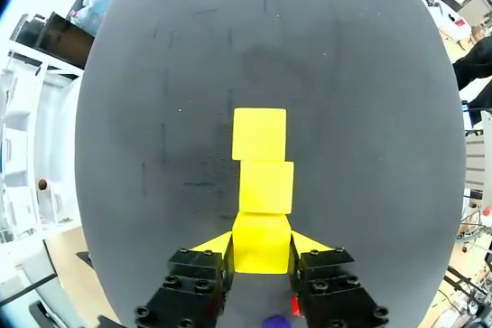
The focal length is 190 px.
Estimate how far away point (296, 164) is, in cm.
19.6
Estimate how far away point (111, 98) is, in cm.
20.7
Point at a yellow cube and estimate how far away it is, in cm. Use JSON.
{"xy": [258, 140], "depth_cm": 10.7}
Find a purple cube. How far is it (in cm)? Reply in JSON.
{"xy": [274, 325], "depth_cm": 18.0}
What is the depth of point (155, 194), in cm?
20.5
